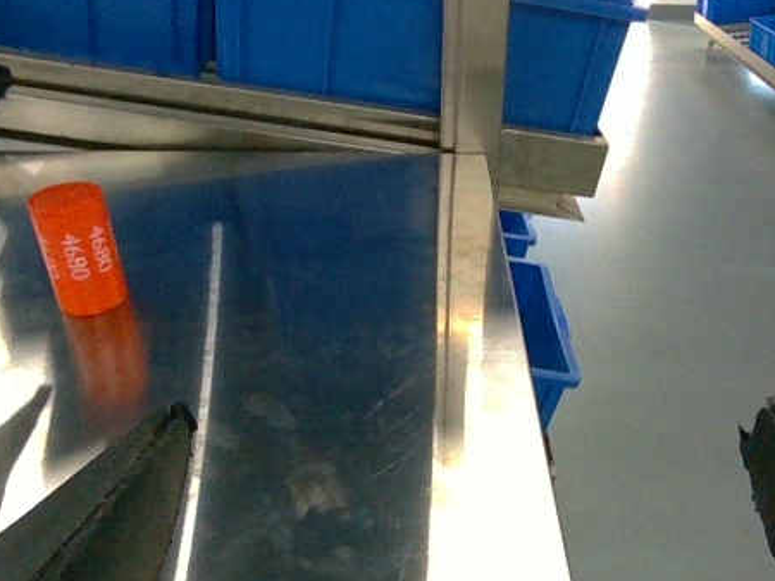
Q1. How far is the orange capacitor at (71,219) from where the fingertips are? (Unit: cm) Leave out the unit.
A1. 42

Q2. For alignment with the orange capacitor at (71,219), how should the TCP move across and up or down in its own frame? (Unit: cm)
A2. 23 to the left, then 13 down

